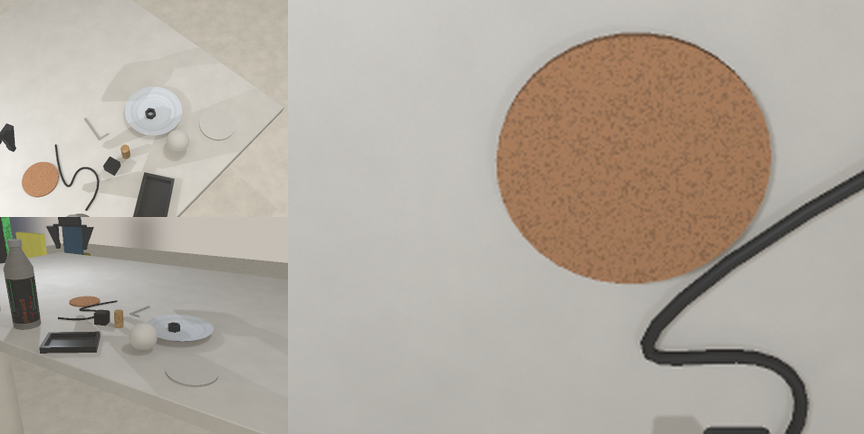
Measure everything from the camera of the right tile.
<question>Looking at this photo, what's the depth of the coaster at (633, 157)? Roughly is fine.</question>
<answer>271 mm.</answer>
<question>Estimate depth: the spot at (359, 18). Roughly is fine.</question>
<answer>252 mm.</answer>
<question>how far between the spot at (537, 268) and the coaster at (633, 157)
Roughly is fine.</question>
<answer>55 mm.</answer>
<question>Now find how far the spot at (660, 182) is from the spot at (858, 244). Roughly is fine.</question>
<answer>74 mm.</answer>
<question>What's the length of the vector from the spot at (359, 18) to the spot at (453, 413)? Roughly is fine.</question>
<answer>159 mm.</answer>
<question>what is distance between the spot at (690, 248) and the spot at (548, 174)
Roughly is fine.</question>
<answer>55 mm.</answer>
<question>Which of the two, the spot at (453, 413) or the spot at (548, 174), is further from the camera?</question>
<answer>The spot at (453, 413).</answer>
